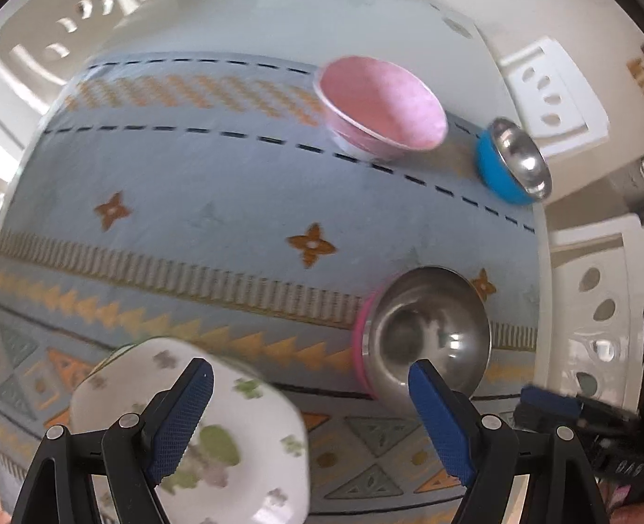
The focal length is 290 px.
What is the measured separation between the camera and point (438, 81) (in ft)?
1.192

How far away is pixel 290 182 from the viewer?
0.842ft

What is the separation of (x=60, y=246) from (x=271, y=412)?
249mm

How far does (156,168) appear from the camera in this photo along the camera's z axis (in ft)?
0.758

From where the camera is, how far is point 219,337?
211 mm

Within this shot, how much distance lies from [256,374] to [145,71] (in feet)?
1.233

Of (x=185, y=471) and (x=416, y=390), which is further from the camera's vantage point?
(x=185, y=471)

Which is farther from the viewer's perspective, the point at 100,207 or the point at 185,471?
the point at 100,207

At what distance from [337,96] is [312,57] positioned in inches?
4.31

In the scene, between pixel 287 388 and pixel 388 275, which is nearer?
pixel 287 388

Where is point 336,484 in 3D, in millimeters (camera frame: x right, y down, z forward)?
(16, 195, 199)

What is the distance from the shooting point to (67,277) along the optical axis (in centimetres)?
18.8

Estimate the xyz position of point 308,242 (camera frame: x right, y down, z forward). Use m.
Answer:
(-0.011, -0.017, 0.247)

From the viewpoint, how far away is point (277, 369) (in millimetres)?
215

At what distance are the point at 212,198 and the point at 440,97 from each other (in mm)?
348

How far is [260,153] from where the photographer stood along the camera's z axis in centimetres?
25.7

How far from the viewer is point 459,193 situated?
30.3cm
